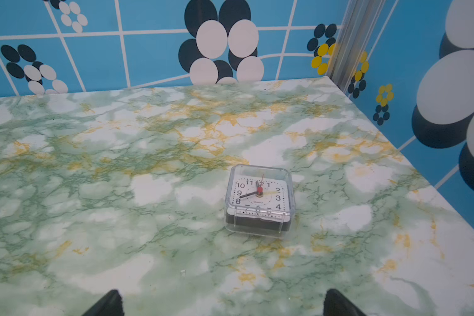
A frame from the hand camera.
Q: How wide should I open the fingers to get around the small clock?
(1) 59 millimetres
(2) 126 millimetres
(3) 271 millimetres
(4) 27 millimetres
A: 1
Q: camera to the small clock distance pls
(1) 827 millimetres
(2) 87 millimetres
(3) 184 millimetres
(4) 390 millimetres
A: 3
